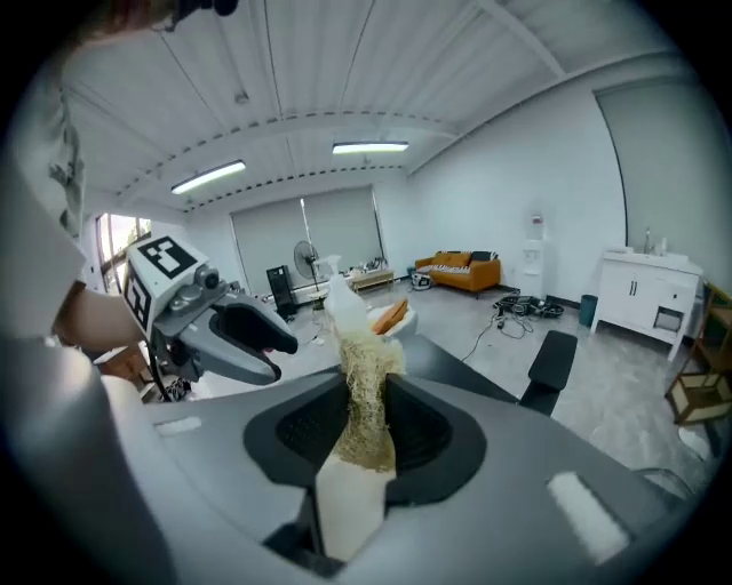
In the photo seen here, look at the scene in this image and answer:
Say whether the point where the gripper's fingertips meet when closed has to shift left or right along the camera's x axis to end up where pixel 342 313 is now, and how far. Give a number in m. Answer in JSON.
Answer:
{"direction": "left", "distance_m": 0.043}

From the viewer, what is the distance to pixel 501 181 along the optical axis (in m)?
1.929

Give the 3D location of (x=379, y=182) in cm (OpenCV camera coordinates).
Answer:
(25.2, -261.8, 381.6)

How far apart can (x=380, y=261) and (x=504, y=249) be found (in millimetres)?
2714

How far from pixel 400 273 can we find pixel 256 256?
11.795 ft

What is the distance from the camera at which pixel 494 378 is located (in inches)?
41.90

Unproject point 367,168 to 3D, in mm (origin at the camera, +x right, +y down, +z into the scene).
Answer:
(-27, -2927, 3678)

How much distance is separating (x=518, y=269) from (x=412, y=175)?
327.6 centimetres

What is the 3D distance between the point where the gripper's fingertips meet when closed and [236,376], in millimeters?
99

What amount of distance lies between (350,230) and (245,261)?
8.731 ft

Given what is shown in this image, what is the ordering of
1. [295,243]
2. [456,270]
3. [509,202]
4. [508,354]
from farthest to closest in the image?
[295,243]
[456,270]
[509,202]
[508,354]

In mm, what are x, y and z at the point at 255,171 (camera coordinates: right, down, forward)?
(-2123, -2202, 2517)

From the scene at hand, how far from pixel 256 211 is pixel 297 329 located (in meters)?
2.955

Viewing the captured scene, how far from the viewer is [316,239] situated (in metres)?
3.877

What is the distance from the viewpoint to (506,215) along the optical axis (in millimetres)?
2069

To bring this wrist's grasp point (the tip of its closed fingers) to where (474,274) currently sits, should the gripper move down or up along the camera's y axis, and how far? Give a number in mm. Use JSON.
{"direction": "up", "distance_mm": 271}

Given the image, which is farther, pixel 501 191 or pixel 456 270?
pixel 456 270

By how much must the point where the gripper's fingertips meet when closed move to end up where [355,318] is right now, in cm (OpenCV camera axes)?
(-1.9, 0.3, 22.1)

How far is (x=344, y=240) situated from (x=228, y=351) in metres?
4.144

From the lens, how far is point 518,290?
7.244 ft

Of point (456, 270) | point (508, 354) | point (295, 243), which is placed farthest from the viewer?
point (295, 243)

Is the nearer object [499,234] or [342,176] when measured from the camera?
[499,234]

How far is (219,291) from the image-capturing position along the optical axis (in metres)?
0.147

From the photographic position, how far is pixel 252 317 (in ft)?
0.546

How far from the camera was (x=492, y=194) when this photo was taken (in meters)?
2.164

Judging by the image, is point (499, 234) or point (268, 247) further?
point (268, 247)

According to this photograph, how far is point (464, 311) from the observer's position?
7.112 ft
